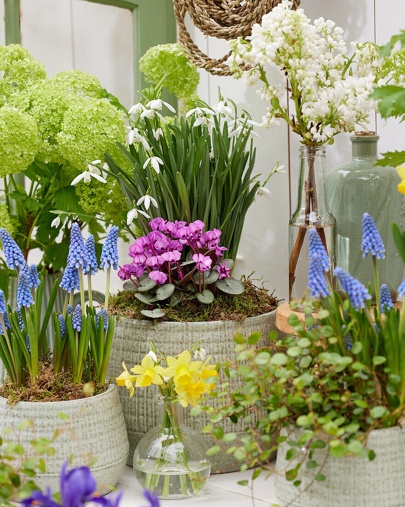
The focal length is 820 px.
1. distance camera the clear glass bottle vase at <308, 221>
About 4.1 ft.
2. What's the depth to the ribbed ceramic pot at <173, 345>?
About 4.1 ft.
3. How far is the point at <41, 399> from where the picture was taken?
About 3.8 ft.
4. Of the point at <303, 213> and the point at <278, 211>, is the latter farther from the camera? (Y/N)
Y.
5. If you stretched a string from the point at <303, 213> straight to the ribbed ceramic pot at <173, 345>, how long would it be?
About 0.9 ft.
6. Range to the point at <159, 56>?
About 5.2 ft.
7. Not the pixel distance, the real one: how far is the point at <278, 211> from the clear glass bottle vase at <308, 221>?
About 1.0 ft.
